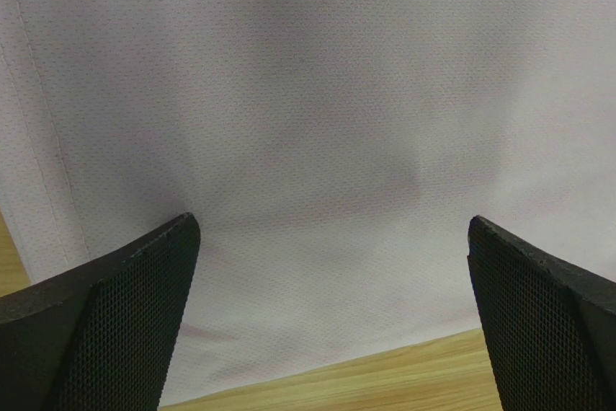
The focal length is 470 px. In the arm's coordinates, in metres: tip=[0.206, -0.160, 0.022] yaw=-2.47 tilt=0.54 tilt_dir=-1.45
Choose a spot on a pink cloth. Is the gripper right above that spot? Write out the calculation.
Pink cloth: at (354, 65)
Spot straight below the gripper: (317, 202)
Gap right in the picture ≈ 0.012 m
Gap up in the picture ≈ 0.048 m
Picture right, in the arm's axes = (cos(yaw), sin(yaw)) = (cos(-2.47), sin(-2.47)) = (-0.783, -0.622)
Picture up, in the arm's axes = (-sin(yaw), cos(yaw)) = (0.622, -0.783)
Move = gap right * picture right + gap up * picture up = 0.012 * (-0.783, -0.622) + 0.048 * (0.622, -0.783) = (0.020, -0.045) m
Target = tip + move = (0.206, -0.160) + (0.020, -0.045) = (0.226, -0.205) m
Distance to move = sqrt(0.020^2 + (-0.045)^2) = 0.049 m
Lined up (within 0.02 m)? 0.049 >= 0.02, so no
